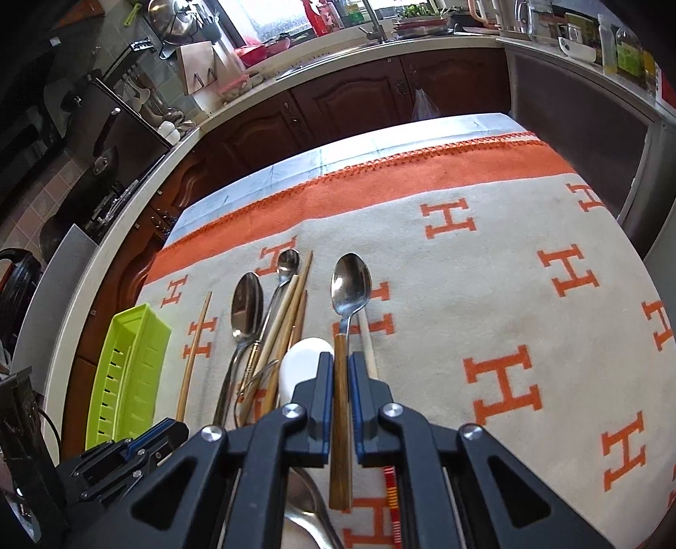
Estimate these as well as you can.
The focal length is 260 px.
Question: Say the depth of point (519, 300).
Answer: Looking through the camera, point (519, 300) is about 152 millimetres away.

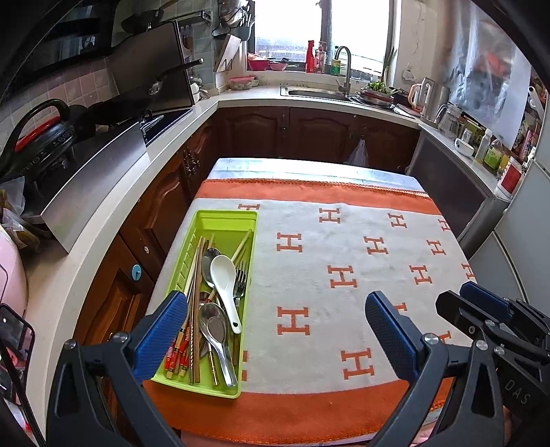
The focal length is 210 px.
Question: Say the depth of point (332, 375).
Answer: Looking through the camera, point (332, 375) is about 228 millimetres away.

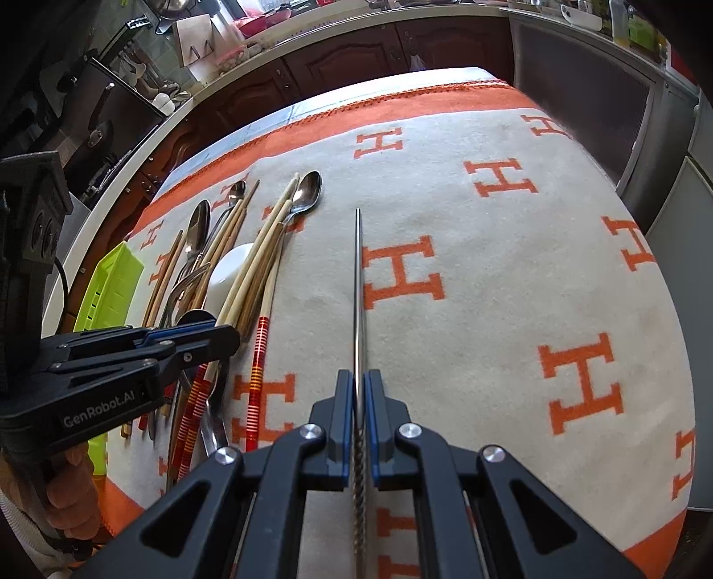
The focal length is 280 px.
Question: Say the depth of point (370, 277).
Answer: Looking through the camera, point (370, 277) is about 160 millimetres away.

